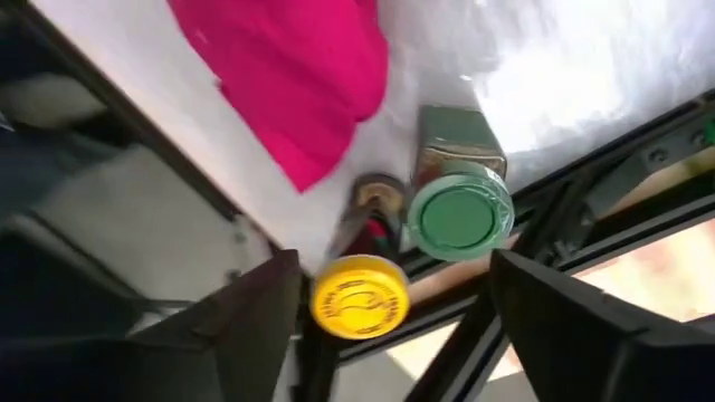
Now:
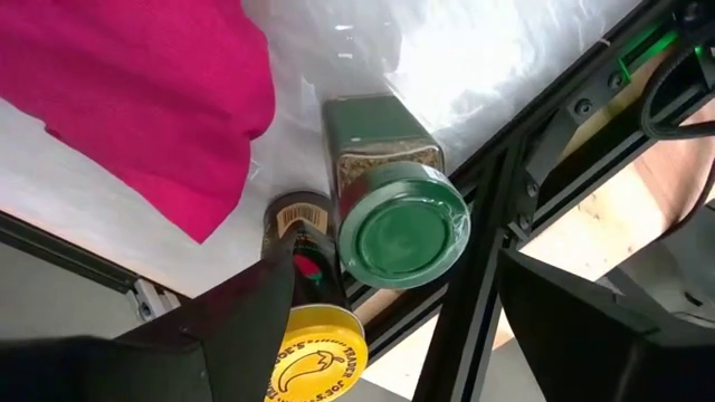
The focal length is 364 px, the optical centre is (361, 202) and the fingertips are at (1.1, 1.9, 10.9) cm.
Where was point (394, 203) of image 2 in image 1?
[457, 189]
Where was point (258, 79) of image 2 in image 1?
[375, 77]
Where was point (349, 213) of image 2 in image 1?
[420, 190]
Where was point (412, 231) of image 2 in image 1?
[466, 215]
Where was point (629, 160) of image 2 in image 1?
[703, 219]
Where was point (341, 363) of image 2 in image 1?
[385, 308]
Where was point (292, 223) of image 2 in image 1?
[372, 197]
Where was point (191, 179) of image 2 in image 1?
[307, 140]
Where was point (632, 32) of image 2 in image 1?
out of view
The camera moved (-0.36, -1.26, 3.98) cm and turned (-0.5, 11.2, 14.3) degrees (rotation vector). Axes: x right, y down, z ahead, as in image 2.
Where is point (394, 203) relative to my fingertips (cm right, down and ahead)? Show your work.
Match in image 1: (457, 189)
Lens distortion: small
With the camera's turn undone = (457, 189) rotated by (0.5, -11.2, -14.3) degrees = (378, 172)
Shift in y = 172 − 203 = -31 px
Pixels from centre = 172 − 202 = -30 px
Depth = (focal length × move down − pixels from centre × move ahead) / shift = (364 × (-1.26) − (-30) × 3.98) / (-31) = (-458.64 − (-119.4)) / (-31) = -339.24 / (-31) = 10.9 cm
Right of the camera = (x − centre x) × depth / focal length = (394 − 361) × 10.9 / 364 = 1.0 cm
Down from the camera = (y − centre y) × depth / focal length = (203 − 202) × 10.9 / 364 = 0.0 cm
Offset = (right, down, depth) − fingertips = (1.0, 0.0, 10.9) − (1.1, 1.9, 10.9) = (-0.1, -1.9, 0.0) cm
Is that point where the fingertips would close? maybe
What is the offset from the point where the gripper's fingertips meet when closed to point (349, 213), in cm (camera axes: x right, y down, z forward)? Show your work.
Match in image 1: (420, 190)
Lens distortion: small
With the camera's turn undone = (420, 190) rotated by (0.5, -11.2, -14.3) degrees = (344, 182)
Shift in y = 182 − 213 = -31 px
Pixels from centre = 182 − 202 = -20 px
Depth = (focal length × move down − pixels from centre × move ahead) / shift = (364 × (-1.26) − (-20) × 3.98) / (-31) = (-458.64 − (-79.6)) / (-31) = -379.04 / (-31) = 12.2 cm
Right of the camera = (x − centre x) × depth / focal length = (349 − 361) × 12.2 / 364 = -0.4 cm
Down from the camera = (y − centre y) × depth / focal length = (213 − 202) × 12.2 / 364 = 0.4 cm
Offset = (right, down, depth) − fingertips = (-0.4, 0.4, 12.2) − (1.1, 1.9, 10.9) = (-1.5, -1.5, 1.3) cm
Is that point where the fingertips would close? no
